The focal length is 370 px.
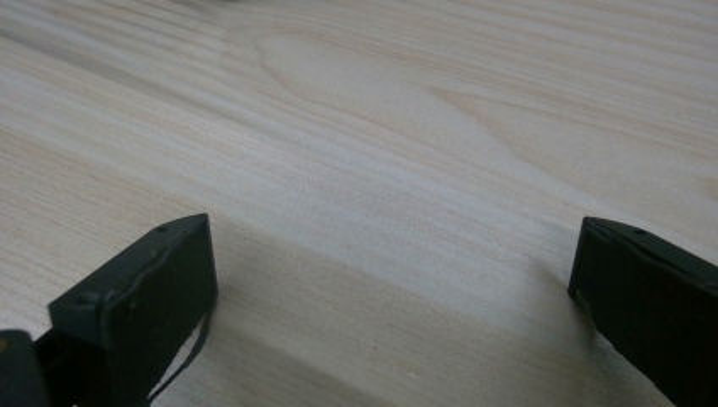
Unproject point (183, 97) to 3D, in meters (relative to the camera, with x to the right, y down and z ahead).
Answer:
(-0.061, -0.037, 0.129)

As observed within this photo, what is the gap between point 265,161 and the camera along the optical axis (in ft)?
0.381

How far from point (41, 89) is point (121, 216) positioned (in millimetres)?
67

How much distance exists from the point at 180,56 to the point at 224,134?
4.3 centimetres

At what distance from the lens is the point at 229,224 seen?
10.7cm

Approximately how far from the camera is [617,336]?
0.239 feet

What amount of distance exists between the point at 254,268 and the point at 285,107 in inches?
2.24

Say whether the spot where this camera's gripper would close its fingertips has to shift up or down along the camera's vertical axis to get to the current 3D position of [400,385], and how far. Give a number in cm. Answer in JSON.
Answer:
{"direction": "down", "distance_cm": 3.7}

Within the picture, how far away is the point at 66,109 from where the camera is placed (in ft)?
0.416

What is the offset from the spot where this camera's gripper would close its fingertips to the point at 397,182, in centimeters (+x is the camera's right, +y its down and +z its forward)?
(0.3, -1.3, 0.0)

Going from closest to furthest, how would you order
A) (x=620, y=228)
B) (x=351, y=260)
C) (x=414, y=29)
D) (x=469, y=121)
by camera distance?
(x=620, y=228)
(x=351, y=260)
(x=469, y=121)
(x=414, y=29)

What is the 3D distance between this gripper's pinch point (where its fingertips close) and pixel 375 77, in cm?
5.6

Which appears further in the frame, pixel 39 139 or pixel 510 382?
pixel 39 139

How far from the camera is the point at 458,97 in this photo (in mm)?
128

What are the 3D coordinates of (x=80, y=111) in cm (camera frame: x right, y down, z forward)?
(-9.6, -3.2, 12.6)

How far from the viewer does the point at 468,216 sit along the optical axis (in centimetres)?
10.7

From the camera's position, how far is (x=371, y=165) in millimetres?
116

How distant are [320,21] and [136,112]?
77mm

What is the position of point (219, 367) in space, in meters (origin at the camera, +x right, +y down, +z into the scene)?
(-0.034, 0.040, 0.089)

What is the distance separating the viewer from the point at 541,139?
0.120 metres

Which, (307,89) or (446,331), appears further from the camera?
(307,89)

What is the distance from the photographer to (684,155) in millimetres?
117

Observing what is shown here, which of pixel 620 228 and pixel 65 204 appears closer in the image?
pixel 620 228

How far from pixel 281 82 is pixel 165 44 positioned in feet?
0.168

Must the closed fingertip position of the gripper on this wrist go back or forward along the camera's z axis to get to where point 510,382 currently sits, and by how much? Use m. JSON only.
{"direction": "back", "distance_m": 0.025}

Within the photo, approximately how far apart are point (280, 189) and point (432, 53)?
0.078 m

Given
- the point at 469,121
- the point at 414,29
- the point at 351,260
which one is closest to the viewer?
the point at 351,260
